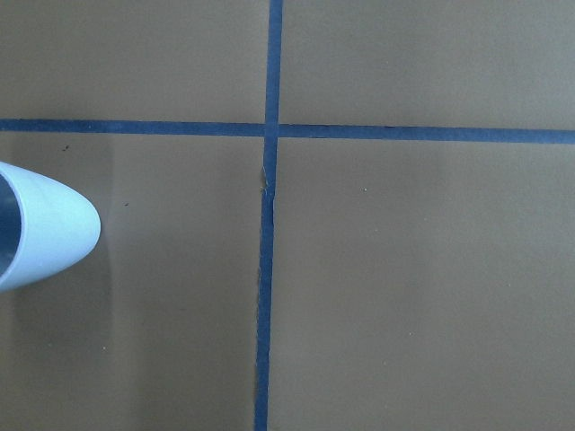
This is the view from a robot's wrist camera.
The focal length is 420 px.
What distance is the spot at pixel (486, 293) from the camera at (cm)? 30.9 centimetres.
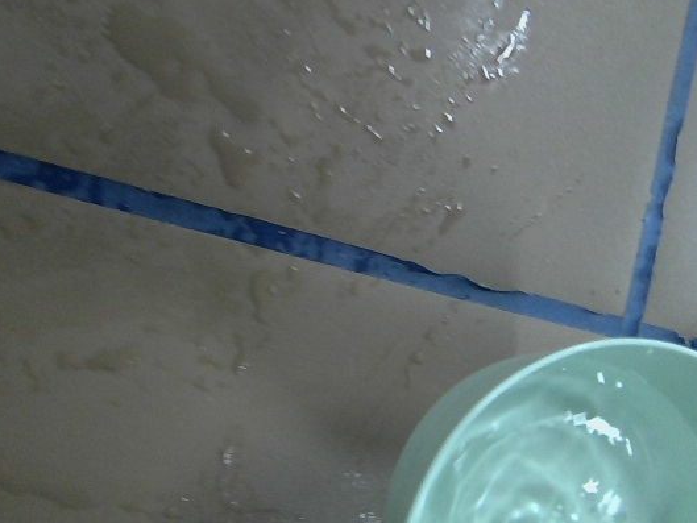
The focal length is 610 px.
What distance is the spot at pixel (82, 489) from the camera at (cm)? 22.9 centimetres.
